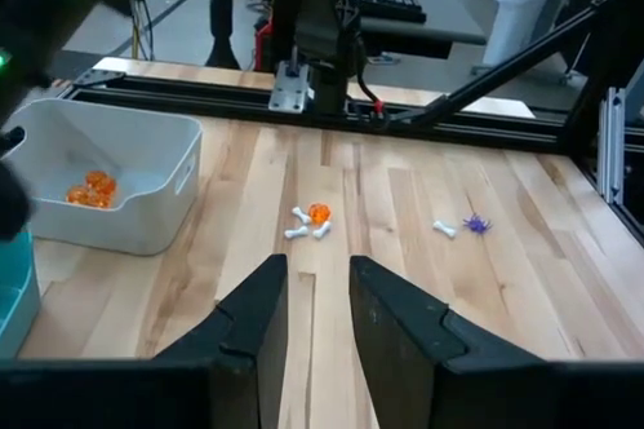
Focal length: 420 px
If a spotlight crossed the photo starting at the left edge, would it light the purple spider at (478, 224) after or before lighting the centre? after
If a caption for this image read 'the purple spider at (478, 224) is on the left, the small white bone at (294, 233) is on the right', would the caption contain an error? yes
